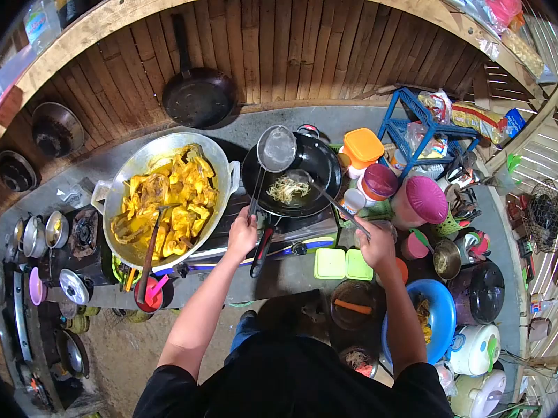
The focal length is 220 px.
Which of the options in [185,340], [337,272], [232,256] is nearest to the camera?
[185,340]

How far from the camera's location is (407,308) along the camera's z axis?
33.9 cm

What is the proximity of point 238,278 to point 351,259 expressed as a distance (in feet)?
1.402

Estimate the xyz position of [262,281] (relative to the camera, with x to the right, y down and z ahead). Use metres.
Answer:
(-0.061, 0.268, 0.767)

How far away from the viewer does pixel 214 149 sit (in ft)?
2.114

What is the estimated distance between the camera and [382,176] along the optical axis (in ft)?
2.480

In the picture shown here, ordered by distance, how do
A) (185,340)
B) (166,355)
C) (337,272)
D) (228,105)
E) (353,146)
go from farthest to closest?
1. (353,146)
2. (337,272)
3. (228,105)
4. (185,340)
5. (166,355)

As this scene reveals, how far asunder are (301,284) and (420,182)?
0.614 metres

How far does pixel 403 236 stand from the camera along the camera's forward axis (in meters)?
0.776

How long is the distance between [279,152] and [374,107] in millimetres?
487

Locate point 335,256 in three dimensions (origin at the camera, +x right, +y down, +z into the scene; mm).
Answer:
(200, 169, 738)

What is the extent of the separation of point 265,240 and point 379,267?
0.298 metres

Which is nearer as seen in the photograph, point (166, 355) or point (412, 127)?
point (166, 355)

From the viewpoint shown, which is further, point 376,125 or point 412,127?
point 376,125

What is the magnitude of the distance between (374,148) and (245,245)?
2.179 feet

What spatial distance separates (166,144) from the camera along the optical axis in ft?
2.259

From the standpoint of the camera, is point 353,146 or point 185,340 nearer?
point 185,340

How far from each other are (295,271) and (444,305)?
655 mm

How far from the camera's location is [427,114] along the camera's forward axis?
0.539m

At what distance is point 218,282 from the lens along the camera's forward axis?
38.7 centimetres

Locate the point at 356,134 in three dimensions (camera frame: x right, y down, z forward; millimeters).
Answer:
(318, -310, 810)

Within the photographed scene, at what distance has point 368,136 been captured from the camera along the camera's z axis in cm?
80.6

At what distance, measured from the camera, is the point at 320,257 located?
739 mm
